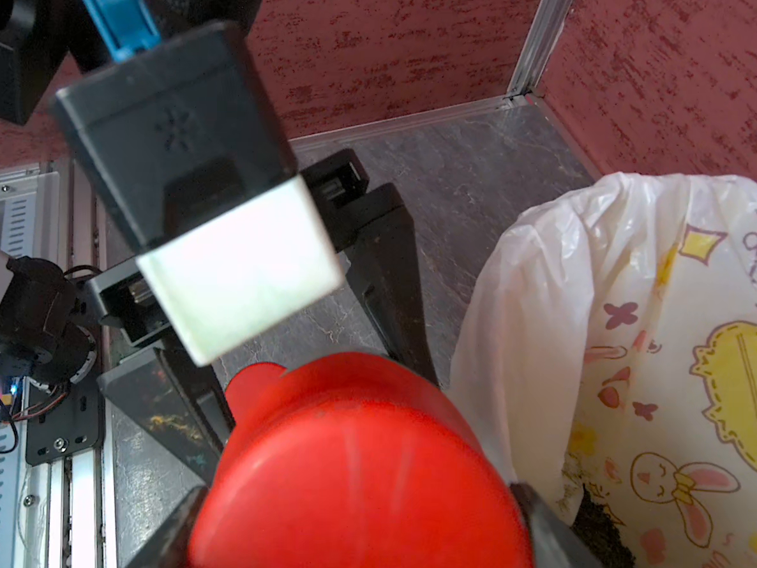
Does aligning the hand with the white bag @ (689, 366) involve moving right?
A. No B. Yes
B
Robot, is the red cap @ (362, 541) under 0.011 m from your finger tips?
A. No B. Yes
A
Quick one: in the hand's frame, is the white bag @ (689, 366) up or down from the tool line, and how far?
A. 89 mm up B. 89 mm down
B
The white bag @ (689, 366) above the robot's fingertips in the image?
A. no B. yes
B
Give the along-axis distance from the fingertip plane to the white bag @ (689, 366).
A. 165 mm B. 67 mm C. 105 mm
A
